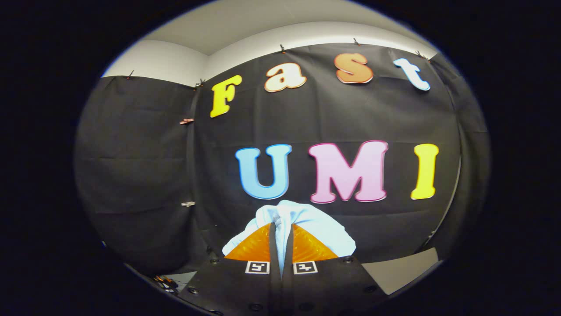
**Question:** For the spot at (x=306, y=104) and the spot at (x=230, y=121), whose distance to the camera is larger?
**Answer:** The spot at (x=230, y=121), it's more distant.

**Question:** For the spot at (x=283, y=83) and the spot at (x=365, y=231), whose distance to the camera is larger?
**Answer:** The spot at (x=283, y=83), it's more distant.

**Question:** The spot at (x=378, y=244) is less than 100cm from camera, true?
**Answer:** yep

**Question:** Camera distance of the spot at (x=367, y=238)? Round it.
**Answer:** Roughly 54cm from the viewpoint.

**Question:** How much is the distance from the spot at (x=306, y=104) to the spot at (x=367, y=238)? Round it.
**Answer:** That's roughly 83cm.

**Question:** What's the range from the camera to the spot at (x=272, y=171)? Round it.
**Answer:** Somewhere near 71cm.

**Question:** How far off is the spot at (x=365, y=231) from the spot at (x=272, y=171)? Round it.
**Answer:** Best guess: 59cm.

